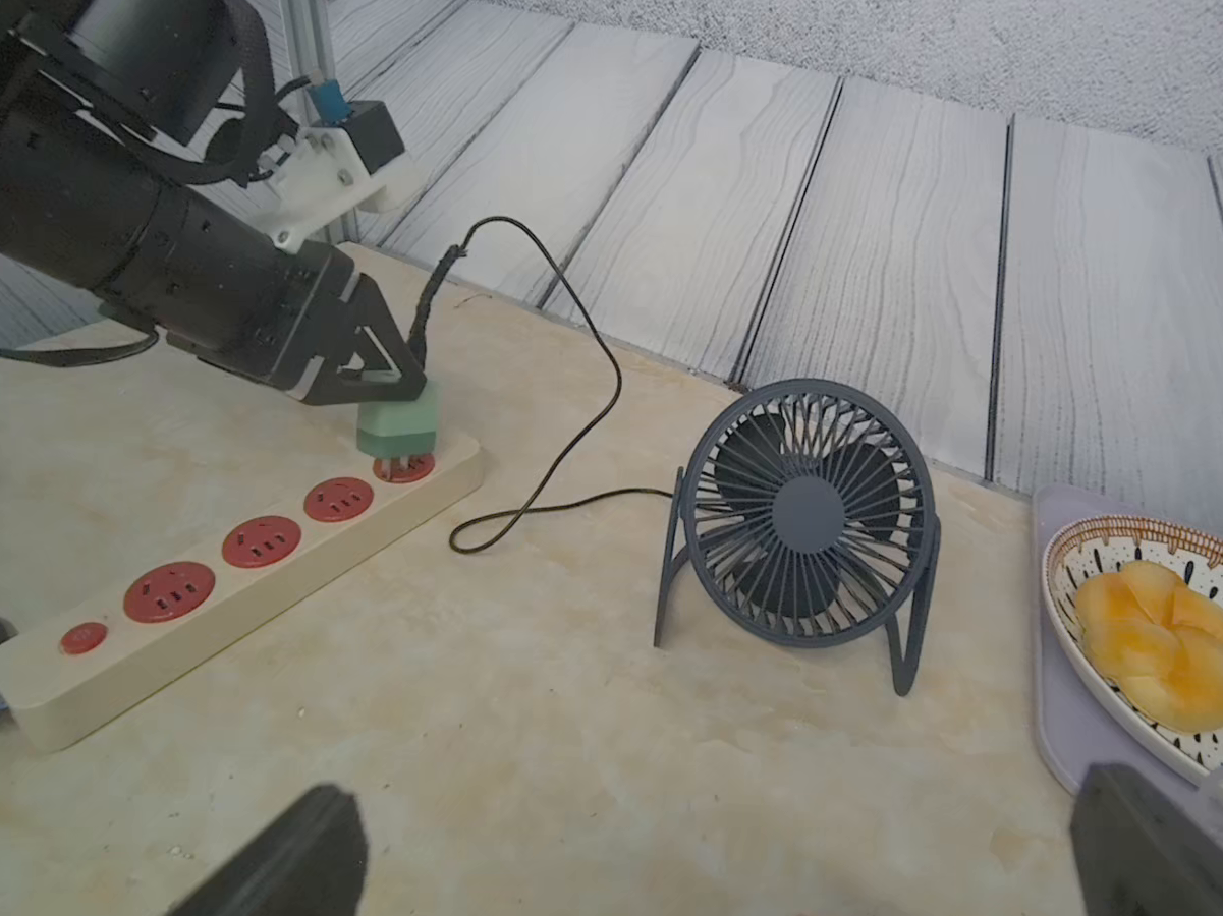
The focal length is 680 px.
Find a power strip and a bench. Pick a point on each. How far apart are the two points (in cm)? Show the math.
Power strip: at (226, 587), depth ≈ 34.3 cm
Bench: at (564, 756), depth ≈ 32.0 cm
Difference in the image plane ≈ 18.7 cm
Depth difference = 34.3 - 32.0 = 2.3 cm
Total distance = √(difference in the image plane² + depth difference²) = √(18.7² + 2.3²) = 18.8 cm
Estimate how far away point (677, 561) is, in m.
0.400
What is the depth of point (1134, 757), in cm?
33.9
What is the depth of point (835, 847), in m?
0.302
